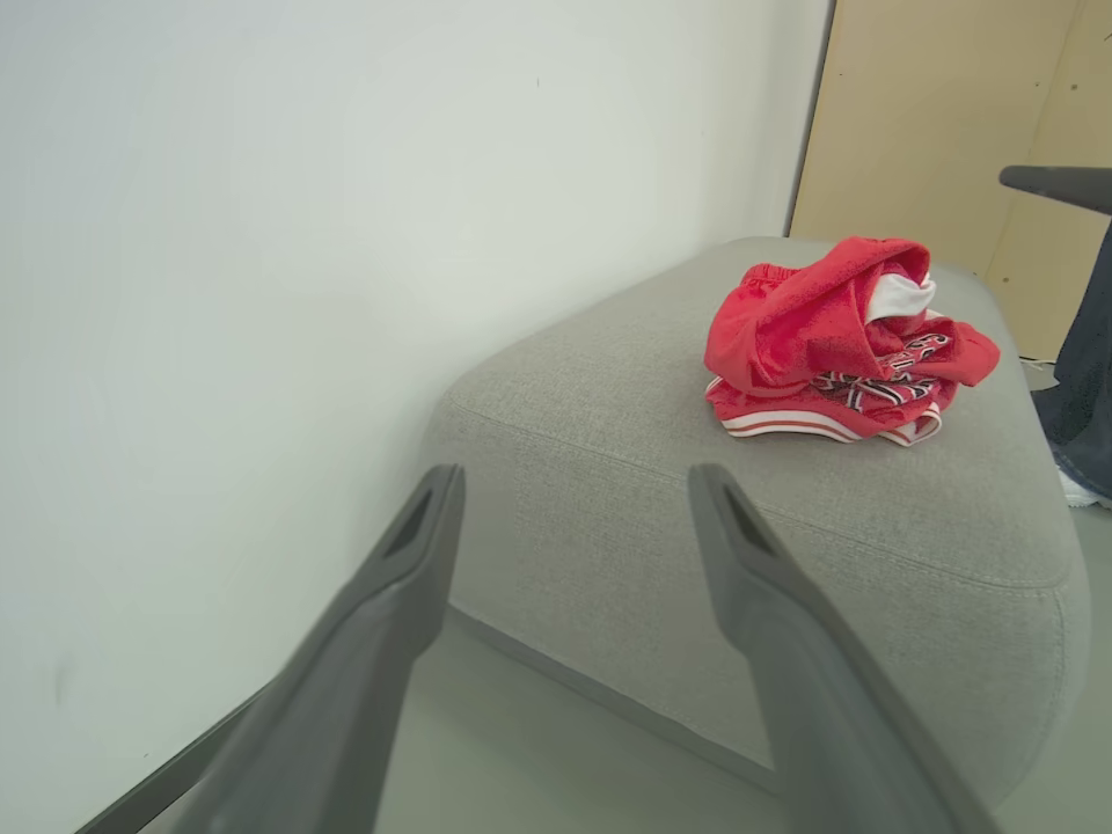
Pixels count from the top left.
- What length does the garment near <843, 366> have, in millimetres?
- 208 millimetres
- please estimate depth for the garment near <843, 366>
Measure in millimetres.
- 375 millimetres
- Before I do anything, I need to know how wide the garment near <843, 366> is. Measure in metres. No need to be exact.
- 0.14 metres
